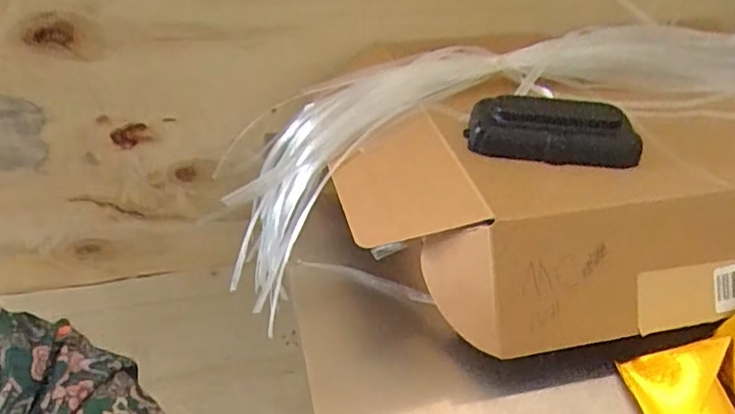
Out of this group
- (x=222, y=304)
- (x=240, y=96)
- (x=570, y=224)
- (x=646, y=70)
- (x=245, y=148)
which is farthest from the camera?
(x=222, y=304)

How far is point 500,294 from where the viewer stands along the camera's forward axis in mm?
357

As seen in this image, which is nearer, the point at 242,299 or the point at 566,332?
the point at 566,332

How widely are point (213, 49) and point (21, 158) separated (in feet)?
0.63

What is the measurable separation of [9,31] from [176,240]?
261mm

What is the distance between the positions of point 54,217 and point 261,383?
36.8cm

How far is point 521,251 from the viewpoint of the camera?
357mm

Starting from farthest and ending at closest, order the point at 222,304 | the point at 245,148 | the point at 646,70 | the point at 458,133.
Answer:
the point at 222,304
the point at 245,148
the point at 646,70
the point at 458,133

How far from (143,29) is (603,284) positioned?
395 millimetres

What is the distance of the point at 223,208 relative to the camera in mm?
620

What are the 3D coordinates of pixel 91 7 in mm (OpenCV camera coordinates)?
(-201, -146, 447)

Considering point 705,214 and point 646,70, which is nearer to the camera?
point 705,214

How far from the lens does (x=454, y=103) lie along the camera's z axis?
0.45 m

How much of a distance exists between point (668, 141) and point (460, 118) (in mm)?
138

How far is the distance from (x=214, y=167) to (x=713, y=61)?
17.37 inches

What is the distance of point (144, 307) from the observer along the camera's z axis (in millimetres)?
684

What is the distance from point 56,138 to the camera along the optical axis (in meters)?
0.53

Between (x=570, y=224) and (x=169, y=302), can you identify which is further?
(x=169, y=302)

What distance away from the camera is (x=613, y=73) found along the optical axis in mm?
476

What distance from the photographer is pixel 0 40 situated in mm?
453

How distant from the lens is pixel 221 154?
22.41 inches

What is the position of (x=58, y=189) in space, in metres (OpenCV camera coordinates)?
(-0.282, -0.016, 0.561)

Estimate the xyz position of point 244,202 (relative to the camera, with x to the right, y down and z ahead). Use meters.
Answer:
(-0.124, -0.004, 0.620)
